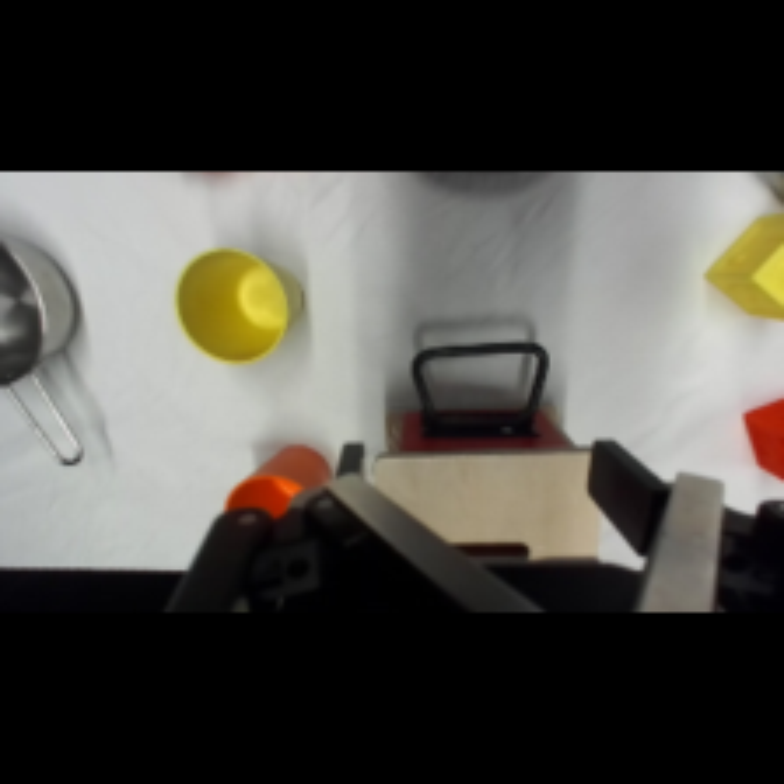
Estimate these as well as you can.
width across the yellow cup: 9 centimeters.
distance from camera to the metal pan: 34 centimeters.
